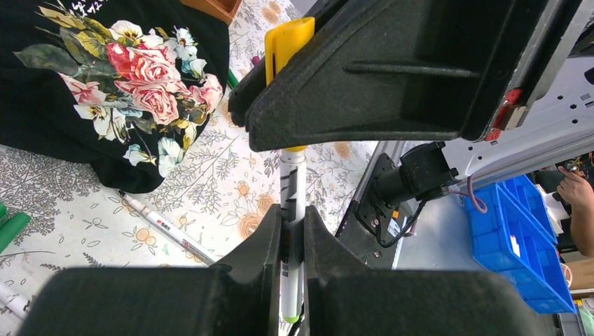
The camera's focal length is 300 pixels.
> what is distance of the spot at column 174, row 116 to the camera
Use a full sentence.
The estimated depth of the spot at column 174, row 116 from the camera is 34.0 cm.
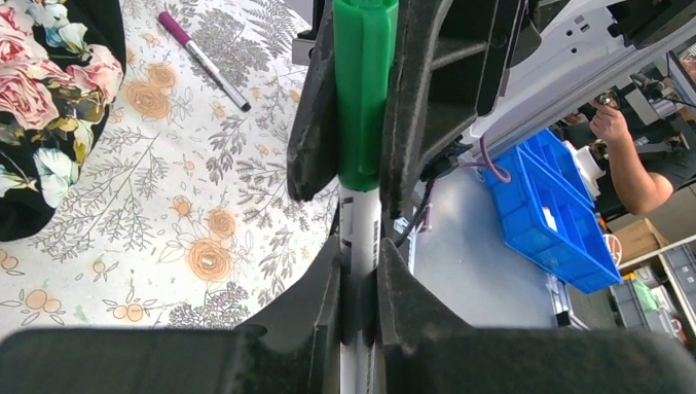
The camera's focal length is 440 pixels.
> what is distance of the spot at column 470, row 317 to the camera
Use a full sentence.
The estimated depth of the spot at column 470, row 317 from the camera is 62.3 cm.
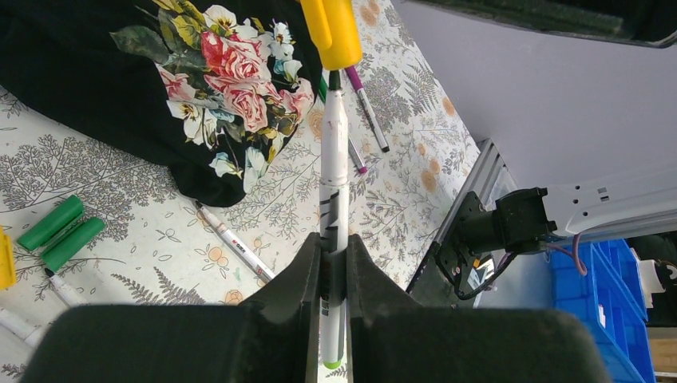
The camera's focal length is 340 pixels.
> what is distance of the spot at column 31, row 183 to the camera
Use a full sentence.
The estimated depth of the spot at column 31, row 183 from the camera is 23.3 cm.
